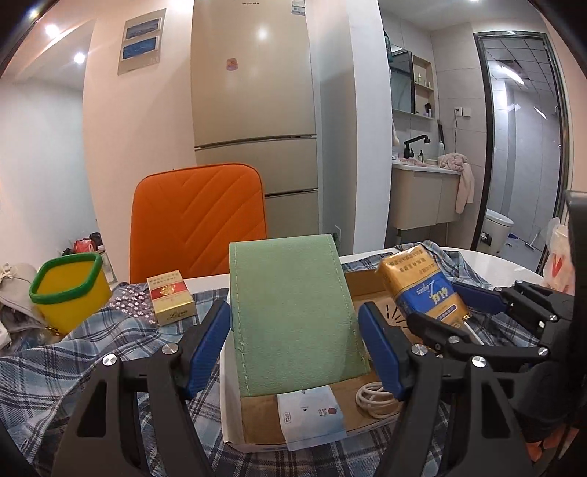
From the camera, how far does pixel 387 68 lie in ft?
2.87

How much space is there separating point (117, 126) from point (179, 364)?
1617mm

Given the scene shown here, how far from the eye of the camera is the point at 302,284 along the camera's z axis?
0.13 meters

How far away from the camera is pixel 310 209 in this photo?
1.02 meters

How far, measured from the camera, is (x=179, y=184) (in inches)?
16.01

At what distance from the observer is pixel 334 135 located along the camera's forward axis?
1232mm

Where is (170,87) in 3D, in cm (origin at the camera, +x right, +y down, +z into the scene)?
(-75.1, -96.5, 98.0)

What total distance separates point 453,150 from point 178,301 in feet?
7.17

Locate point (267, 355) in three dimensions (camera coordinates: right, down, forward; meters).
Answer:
(-0.013, 0.056, 0.104)

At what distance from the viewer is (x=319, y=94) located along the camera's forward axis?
1270mm

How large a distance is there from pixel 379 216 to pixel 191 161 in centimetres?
117.3

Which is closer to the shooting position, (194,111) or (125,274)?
(194,111)

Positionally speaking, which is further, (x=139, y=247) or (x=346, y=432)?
(x=139, y=247)

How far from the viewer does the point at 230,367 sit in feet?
0.56

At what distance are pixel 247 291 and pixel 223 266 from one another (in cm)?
30.7

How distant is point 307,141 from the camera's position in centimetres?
89.4

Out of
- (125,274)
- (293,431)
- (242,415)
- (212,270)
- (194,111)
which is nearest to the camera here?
(293,431)

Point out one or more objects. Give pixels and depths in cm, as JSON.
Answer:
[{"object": "orange chair", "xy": [198, 220], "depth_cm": 41.0}, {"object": "cardboard box", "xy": [235, 415], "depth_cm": 13.5}, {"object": "red-gold pack", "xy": [171, 297], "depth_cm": 26.0}, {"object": "flat green felt pouch", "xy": [295, 312], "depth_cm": 11.8}]
